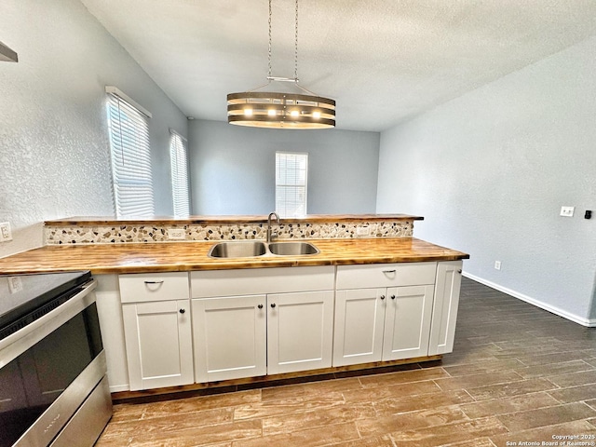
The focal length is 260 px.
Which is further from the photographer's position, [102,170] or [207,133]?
[207,133]

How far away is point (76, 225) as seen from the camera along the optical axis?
1.81 meters

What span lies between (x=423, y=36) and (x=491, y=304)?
2.94 meters

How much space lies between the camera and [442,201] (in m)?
4.35

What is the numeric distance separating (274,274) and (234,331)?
44 centimetres

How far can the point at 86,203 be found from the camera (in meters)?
2.13

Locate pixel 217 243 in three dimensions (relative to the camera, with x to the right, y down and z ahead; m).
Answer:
(-0.60, 0.15, 1.94)

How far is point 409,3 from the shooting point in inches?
76.5

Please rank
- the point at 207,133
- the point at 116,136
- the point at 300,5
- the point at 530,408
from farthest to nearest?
the point at 207,133 → the point at 116,136 → the point at 300,5 → the point at 530,408

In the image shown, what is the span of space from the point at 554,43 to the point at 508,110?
796 mm

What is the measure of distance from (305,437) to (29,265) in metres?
1.72

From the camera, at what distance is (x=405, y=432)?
4.67ft

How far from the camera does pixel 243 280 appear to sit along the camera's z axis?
60.7 inches

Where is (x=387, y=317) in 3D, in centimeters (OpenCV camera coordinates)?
(62, 64, 178)

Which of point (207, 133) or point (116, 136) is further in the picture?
point (207, 133)

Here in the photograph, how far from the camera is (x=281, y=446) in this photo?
1.33 m

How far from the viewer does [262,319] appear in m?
1.62

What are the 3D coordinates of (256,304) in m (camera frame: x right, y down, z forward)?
(-0.25, 0.50, 1.59)

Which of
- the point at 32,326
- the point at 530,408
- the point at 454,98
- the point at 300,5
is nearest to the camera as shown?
the point at 32,326

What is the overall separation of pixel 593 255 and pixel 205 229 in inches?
141

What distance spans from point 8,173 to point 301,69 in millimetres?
2792

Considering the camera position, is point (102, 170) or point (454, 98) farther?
point (454, 98)

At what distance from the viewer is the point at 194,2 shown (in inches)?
76.8
